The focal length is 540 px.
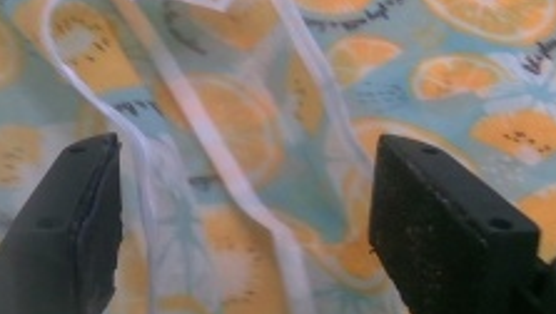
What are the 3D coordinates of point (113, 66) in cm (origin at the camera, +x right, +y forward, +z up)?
(-5.5, 17.5, 3.0)

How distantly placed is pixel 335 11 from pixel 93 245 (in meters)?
0.163

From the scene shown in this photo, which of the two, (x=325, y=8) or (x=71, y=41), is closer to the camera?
(x=71, y=41)

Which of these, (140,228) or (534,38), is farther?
(534,38)

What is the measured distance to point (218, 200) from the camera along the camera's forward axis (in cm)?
16.3

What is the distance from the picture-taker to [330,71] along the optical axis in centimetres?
19.2

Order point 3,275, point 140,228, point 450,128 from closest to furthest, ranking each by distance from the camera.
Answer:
point 3,275
point 140,228
point 450,128

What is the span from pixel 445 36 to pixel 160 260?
0.135 m

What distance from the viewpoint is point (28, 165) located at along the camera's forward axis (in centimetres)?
14.9

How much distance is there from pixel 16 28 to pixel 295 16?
0.100m

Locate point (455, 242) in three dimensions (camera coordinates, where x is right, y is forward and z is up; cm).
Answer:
(2.4, 8.0, -1.2)

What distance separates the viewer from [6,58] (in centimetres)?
16.8

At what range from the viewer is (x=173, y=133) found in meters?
0.174

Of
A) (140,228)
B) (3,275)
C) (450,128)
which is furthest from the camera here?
(450,128)

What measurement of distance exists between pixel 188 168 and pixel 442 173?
0.309ft

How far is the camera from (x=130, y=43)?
7.17 inches

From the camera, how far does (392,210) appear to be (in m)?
0.098

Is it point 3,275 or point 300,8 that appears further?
point 300,8

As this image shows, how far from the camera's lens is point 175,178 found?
165 mm

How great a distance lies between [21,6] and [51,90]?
0.098ft

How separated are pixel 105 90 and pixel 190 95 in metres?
0.029

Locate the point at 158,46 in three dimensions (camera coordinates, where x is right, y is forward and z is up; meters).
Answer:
(-0.042, 0.186, 0.039)

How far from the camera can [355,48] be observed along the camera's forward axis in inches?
8.11
